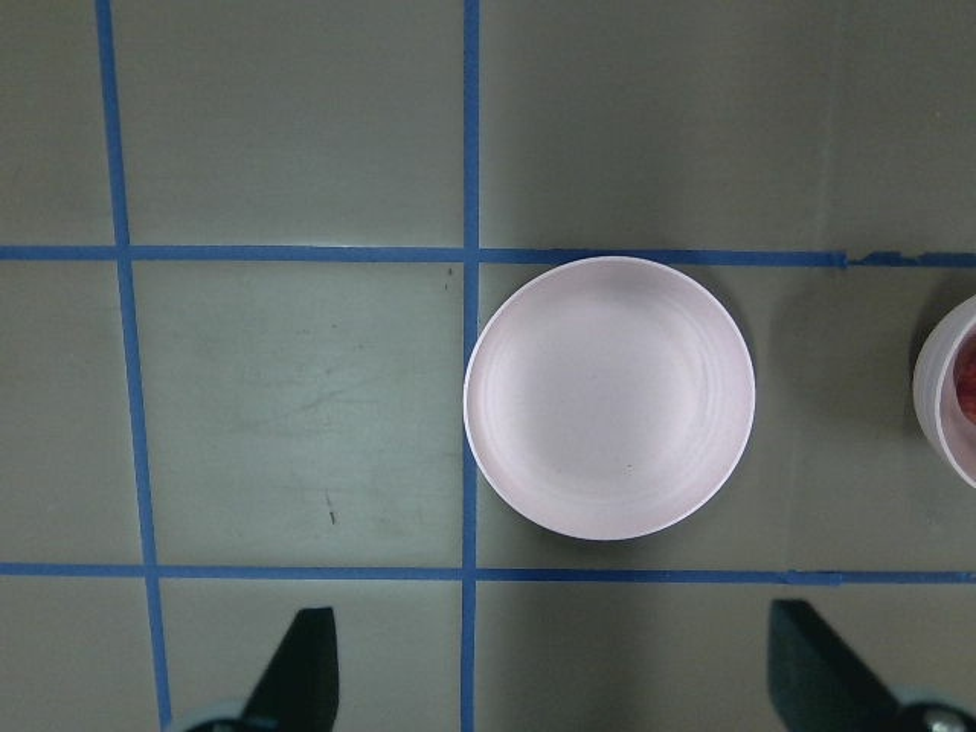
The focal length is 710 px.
**Question:** How far is the plate near (612, 382) from where the fingertips are in centimeters?
**Answer:** About 35.4 centimeters

